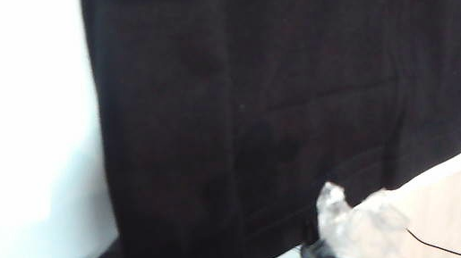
Compared with the jaws, is the shirt @ (19, 78) on the left or the right? Answer in a sentence. -> To line up with the shirt @ (19, 78), the gripper must shift left.
What distance separates the shirt @ (19, 78) from the camera? Answer in a sentence. -> The distance from the camera to the shirt @ (19, 78) is 7.9 centimeters.
